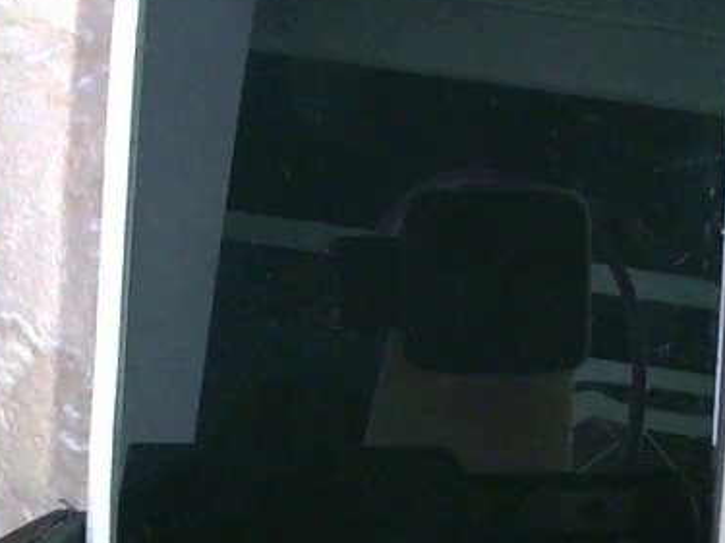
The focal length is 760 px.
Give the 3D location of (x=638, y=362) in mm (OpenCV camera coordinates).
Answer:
(33, 11, 88)

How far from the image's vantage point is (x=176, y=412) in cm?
9.3

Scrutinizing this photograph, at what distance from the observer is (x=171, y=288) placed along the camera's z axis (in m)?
0.094

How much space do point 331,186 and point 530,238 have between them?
25mm

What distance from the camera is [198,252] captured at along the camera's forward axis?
94 mm

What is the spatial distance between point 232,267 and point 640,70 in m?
0.055

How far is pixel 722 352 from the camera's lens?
0.284ft

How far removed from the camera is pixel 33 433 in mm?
103

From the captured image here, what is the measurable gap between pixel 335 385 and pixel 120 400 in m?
0.026

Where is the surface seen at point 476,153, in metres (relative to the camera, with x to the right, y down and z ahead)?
(0.014, -0.014, 0.090)

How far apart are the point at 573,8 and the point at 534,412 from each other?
0.049 meters

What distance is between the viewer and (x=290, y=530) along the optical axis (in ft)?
0.302

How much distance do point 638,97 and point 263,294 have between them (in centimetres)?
5.1

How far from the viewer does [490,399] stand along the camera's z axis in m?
0.090

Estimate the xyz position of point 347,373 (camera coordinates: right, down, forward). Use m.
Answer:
(-0.002, 0.012, 0.092)

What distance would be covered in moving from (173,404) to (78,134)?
38 millimetres

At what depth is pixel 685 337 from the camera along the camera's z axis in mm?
87

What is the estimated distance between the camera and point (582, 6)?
0.293 ft
